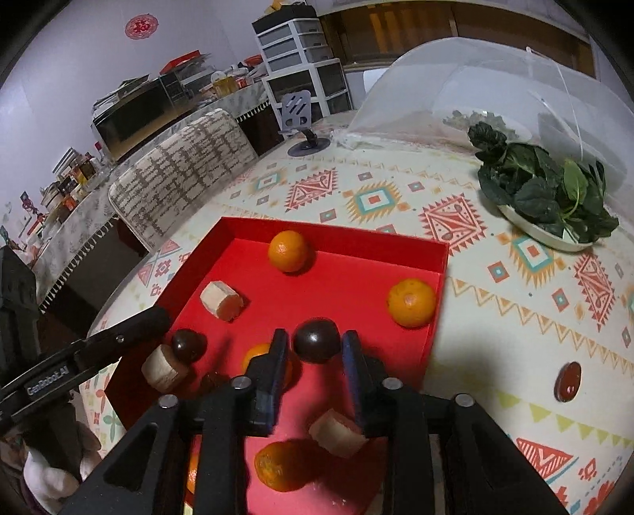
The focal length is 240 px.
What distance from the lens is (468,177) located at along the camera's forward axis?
0.250 metres

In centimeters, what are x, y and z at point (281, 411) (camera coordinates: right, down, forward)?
(-2.2, 9.4, 14.7)

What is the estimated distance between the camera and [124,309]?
27.5 cm

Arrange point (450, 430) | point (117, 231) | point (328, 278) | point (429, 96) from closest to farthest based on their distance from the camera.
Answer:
point (450, 430), point (328, 278), point (429, 96), point (117, 231)

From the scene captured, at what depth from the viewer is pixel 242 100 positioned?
3.647ft

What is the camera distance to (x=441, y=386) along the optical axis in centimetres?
13.1

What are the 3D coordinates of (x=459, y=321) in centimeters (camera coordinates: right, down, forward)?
(10.7, 3.5, 15.4)

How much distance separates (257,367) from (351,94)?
162.8cm

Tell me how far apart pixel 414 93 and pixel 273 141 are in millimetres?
1338

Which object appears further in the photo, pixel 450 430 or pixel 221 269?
pixel 221 269

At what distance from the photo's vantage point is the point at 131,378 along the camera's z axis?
0.586 feet

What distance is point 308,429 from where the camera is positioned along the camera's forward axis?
0.443 ft

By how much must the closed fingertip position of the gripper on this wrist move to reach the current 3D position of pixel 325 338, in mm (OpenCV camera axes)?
(5, -6, -17)

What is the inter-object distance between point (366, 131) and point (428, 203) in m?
0.208

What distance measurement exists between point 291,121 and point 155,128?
0.999 metres

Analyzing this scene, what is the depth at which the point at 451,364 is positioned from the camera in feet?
0.450

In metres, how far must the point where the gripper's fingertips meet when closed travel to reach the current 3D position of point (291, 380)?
0.052

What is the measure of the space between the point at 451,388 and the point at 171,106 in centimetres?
144.4

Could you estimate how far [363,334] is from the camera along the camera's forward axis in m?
0.168

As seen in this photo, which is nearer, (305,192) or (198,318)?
(198,318)

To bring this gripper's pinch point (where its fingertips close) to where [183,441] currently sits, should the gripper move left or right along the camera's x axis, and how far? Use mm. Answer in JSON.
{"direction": "left", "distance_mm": 46}

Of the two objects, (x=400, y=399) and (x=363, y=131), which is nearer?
(x=400, y=399)

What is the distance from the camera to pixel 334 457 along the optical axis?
11.9 centimetres

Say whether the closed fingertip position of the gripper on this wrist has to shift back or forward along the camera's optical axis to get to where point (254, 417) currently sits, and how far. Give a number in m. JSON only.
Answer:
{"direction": "back", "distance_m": 0.060}

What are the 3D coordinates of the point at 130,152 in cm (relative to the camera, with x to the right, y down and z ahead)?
(-87.7, -57.9, 80.9)

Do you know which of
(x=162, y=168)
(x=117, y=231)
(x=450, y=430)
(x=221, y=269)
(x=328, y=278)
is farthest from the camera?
(x=117, y=231)

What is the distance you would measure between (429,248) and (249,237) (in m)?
0.190
